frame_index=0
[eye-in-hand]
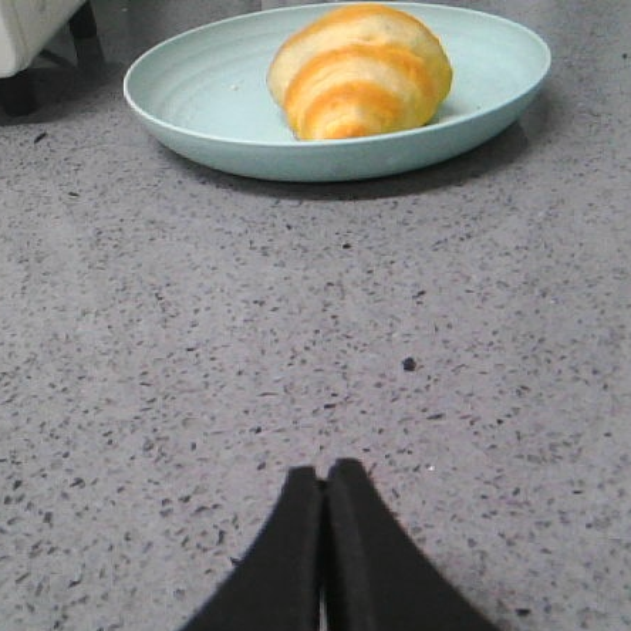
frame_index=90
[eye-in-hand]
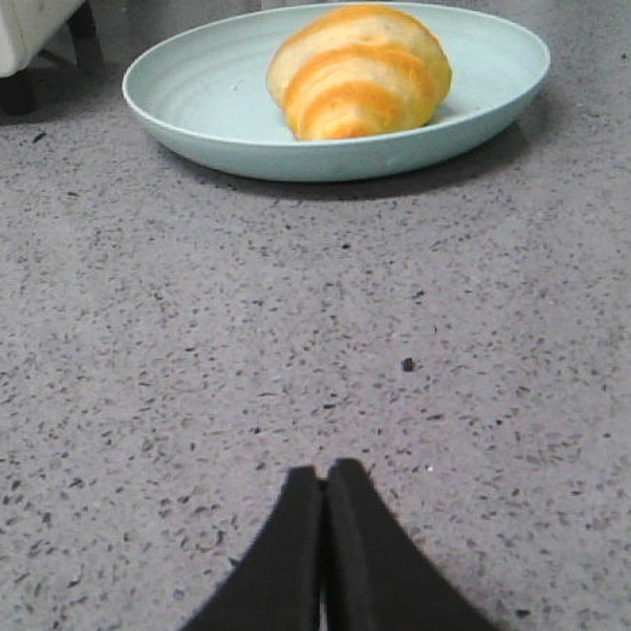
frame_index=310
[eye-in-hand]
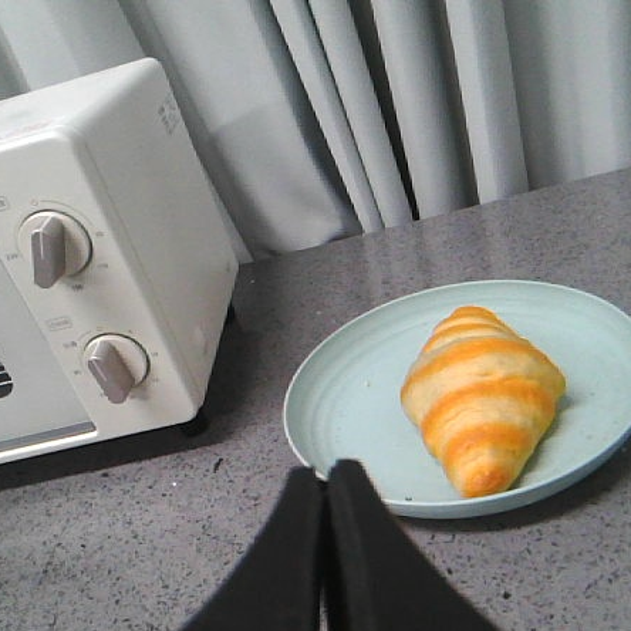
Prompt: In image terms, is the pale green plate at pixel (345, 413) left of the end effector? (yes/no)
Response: no

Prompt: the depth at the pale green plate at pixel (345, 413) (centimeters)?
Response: approx. 42.1 centimeters

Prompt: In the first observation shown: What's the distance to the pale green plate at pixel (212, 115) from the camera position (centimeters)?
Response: approx. 35.4 centimeters

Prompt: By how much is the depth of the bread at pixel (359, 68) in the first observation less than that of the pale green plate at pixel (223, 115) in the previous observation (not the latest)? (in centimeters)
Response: 6.2 centimeters

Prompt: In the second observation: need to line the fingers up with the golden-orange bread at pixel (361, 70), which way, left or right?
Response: right

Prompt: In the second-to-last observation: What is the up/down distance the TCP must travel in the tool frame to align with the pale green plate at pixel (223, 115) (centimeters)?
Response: up 4.7 centimeters

